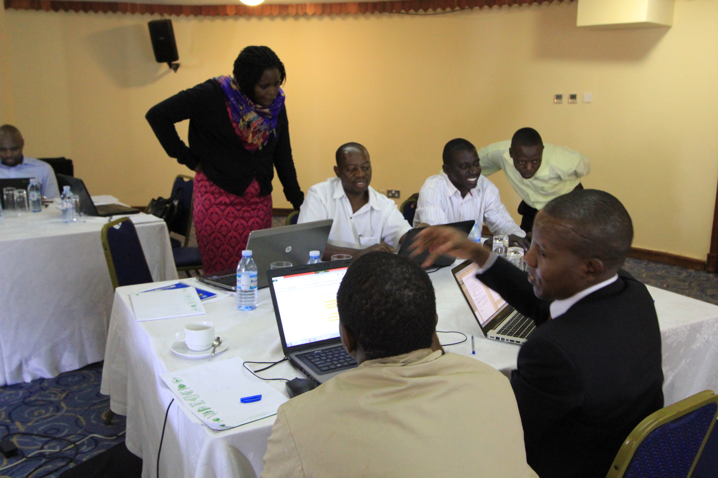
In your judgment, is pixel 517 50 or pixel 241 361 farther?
pixel 517 50

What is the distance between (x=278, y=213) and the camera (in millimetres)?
7863

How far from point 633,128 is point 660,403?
16.6ft

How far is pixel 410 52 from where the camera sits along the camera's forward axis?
7035 mm

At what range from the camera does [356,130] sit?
7.50 metres

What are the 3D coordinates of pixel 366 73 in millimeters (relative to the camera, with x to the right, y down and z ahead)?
(100, -2100, 7273)

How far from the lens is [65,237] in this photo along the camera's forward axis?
3301 mm

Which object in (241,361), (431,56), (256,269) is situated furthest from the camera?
(431,56)

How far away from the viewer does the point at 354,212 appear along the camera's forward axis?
3168 mm

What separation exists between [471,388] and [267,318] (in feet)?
4.05

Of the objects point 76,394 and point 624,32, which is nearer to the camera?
point 76,394

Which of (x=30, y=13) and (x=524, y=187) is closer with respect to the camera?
(x=524, y=187)

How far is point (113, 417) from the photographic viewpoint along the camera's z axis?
9.18ft

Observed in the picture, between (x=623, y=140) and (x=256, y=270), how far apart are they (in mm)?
5045

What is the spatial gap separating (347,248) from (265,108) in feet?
3.06

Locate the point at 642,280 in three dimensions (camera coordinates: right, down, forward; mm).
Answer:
(2601, 385, 5254)

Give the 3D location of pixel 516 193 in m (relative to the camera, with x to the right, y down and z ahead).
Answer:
(1.70, -0.49, 6.18)

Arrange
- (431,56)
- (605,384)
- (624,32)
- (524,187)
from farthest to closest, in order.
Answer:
(431,56)
(624,32)
(524,187)
(605,384)

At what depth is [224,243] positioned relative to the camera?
3.33m

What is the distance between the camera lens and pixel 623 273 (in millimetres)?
1734

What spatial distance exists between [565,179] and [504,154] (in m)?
0.50

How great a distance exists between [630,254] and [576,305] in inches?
209

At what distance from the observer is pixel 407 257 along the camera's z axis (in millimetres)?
1188
